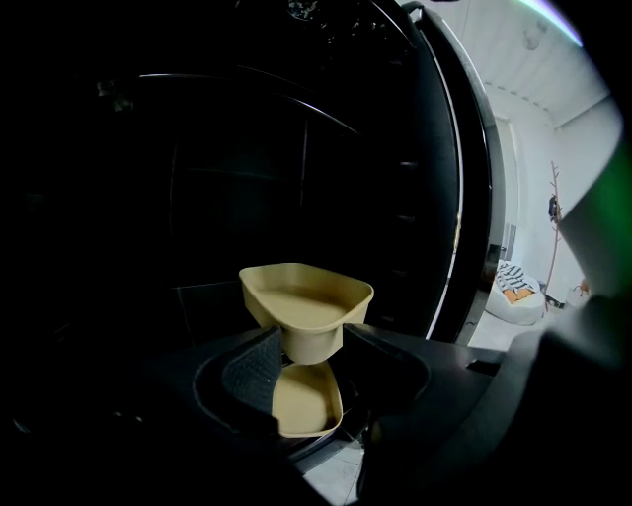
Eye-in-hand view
Can you tell how far the surface at column 301, row 336 is from the camera?
[A] 6.8 cm
[B] 9.7 cm
B
How far back from the lens is the surface at column 348, row 335?
[A] 2.4 cm
[B] 1.2 cm
[C] 9.0 cm
[D] 4.7 cm
C
Find the distance between the surface at column 318, row 283 and the camera.
[A] 85.0 cm
[B] 17.6 cm
[C] 8.0 cm
[D] 38.7 cm
B
How far back from the lens is the surface at column 331, row 340?
[A] 6.5 cm
[B] 24.6 cm
[C] 10.2 cm
[D] 15.8 cm
C
From the camera, how far is the surface at column 367, row 330?
[A] 13.0 cm
[B] 21.1 cm
[C] 34.2 cm
[D] 8.0 cm
D
Say the depth of the surface at column 320, row 290.
[A] 17.4 cm
[B] 28.9 cm
[C] 47.9 cm
[D] 79.3 cm
A
